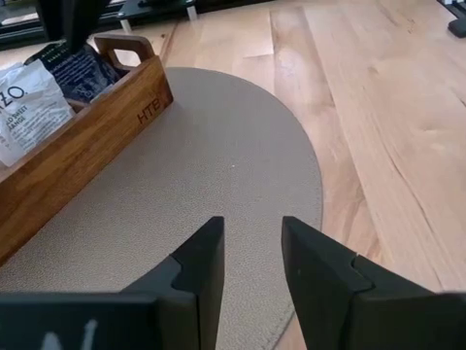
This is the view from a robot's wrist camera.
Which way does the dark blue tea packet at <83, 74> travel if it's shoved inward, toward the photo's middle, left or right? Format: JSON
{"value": "right"}
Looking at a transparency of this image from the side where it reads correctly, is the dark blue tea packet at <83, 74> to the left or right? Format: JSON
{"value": "left"}
